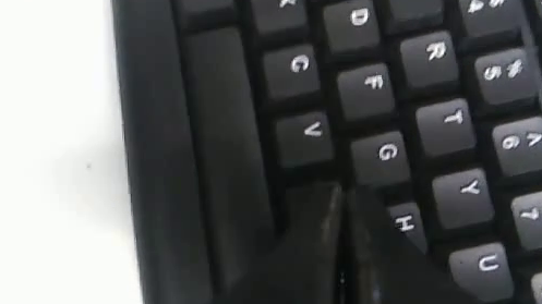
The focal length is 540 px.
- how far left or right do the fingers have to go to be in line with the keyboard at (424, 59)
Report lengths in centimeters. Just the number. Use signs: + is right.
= 2.3
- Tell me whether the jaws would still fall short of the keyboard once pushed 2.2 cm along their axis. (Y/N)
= Y.
